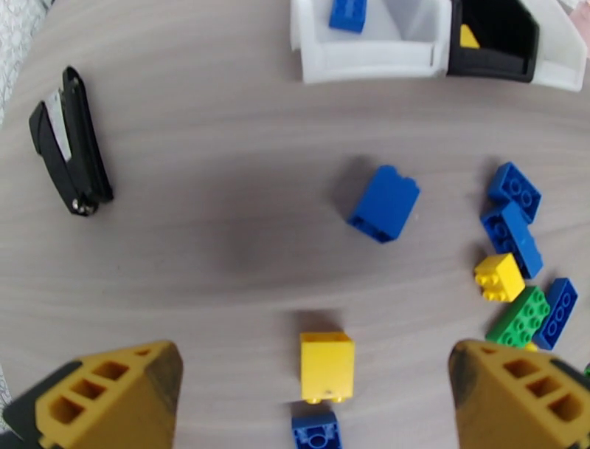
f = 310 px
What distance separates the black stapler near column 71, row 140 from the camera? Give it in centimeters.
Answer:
That's 18.3 centimeters.
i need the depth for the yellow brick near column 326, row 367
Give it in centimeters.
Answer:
The yellow brick near column 326, row 367 sits about 17.0 centimeters away.
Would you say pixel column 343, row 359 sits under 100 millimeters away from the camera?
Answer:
Nope.
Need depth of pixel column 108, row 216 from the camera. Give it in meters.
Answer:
Roughly 0.205 meters.
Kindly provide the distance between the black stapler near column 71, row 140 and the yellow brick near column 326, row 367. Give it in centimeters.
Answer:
Somewhere around 25.5 centimeters.
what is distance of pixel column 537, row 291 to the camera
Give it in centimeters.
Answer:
About 20.1 centimeters from the camera.
